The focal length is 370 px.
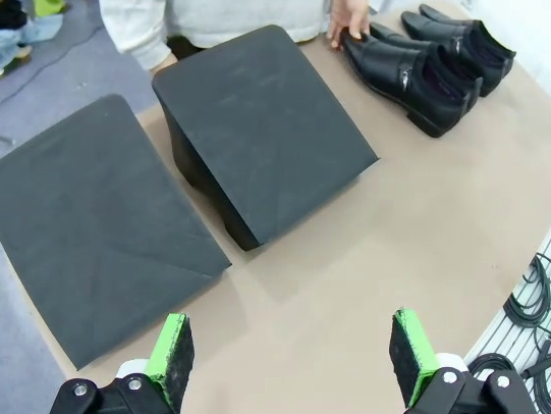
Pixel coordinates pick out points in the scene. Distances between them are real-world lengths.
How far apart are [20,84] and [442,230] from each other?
6.843 feet

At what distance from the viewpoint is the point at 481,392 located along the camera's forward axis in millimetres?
85

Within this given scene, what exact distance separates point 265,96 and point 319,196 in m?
0.15

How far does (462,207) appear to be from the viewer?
22.27 inches

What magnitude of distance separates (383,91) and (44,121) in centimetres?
161.8

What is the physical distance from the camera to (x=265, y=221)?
429 mm

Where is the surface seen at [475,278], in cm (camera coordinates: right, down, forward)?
(31.4, 11.1, 51.4)

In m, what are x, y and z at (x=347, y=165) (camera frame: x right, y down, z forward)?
(0.096, -0.055, 0.484)

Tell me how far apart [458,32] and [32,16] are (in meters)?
2.40

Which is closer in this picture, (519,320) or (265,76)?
(265,76)

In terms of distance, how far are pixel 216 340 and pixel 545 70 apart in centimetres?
158.3

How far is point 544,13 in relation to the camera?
40.04 inches

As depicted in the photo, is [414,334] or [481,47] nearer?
[414,334]

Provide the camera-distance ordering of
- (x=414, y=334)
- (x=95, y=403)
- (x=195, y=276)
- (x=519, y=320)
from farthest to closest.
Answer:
(x=519, y=320) > (x=195, y=276) > (x=414, y=334) > (x=95, y=403)

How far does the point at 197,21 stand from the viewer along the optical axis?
573 mm

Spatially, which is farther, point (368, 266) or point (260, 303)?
point (368, 266)

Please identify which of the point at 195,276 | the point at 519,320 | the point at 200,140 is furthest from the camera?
the point at 519,320

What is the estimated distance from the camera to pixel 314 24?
0.65 metres

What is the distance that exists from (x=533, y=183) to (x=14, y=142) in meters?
2.00

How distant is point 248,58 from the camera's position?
1.541 feet

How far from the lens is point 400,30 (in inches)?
29.03

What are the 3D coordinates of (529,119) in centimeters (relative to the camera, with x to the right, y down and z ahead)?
(59.8, -21.1, 70.9)

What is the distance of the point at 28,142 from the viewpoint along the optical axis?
35.7 centimetres
